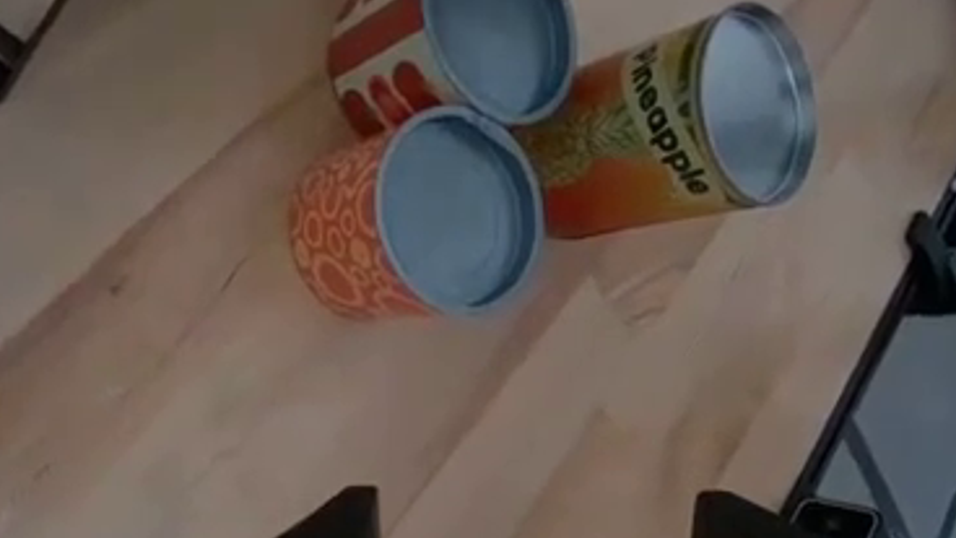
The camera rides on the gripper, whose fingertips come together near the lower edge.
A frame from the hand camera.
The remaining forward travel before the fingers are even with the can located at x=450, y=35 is 184 millimeters.
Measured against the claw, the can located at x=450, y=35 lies left.
